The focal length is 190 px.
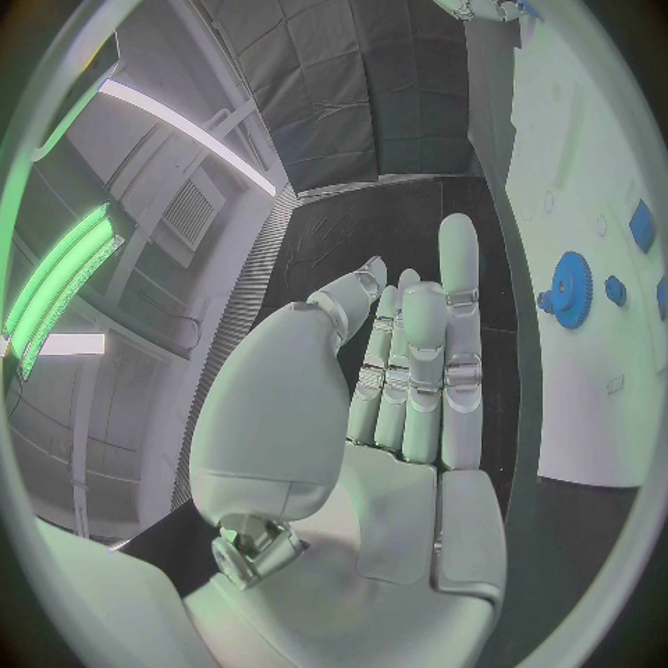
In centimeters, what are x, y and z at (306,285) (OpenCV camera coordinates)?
(-16.6, -21.6, 101.4)

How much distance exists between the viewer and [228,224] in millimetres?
1754

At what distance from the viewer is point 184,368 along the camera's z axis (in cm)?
120.6

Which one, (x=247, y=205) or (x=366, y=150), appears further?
(x=247, y=205)

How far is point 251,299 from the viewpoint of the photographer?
1.195 meters

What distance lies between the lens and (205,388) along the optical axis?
1071 mm

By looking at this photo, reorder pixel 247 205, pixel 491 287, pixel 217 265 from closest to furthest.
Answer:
pixel 491 287 < pixel 217 265 < pixel 247 205

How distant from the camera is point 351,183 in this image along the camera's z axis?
46.22 inches

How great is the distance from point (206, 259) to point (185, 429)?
129.9 cm

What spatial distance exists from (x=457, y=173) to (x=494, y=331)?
80.6 centimetres

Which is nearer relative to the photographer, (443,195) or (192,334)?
(443,195)

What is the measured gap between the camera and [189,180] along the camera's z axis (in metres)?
1.255

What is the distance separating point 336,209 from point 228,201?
150.1 cm

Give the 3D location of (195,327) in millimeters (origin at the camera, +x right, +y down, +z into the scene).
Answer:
(-1168, -48, 1299)

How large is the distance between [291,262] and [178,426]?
4.219 feet

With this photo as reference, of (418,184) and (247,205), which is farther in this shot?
(247,205)

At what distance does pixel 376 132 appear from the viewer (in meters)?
0.845

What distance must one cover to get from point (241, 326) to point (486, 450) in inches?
53.96

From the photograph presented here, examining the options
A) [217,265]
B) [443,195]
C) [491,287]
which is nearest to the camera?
[491,287]

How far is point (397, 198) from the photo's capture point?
0.968 meters

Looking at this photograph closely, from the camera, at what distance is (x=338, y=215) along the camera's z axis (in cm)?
112.3

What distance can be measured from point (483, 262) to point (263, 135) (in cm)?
288.0

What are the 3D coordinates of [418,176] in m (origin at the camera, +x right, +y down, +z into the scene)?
(0.509, -0.800, 0.963)
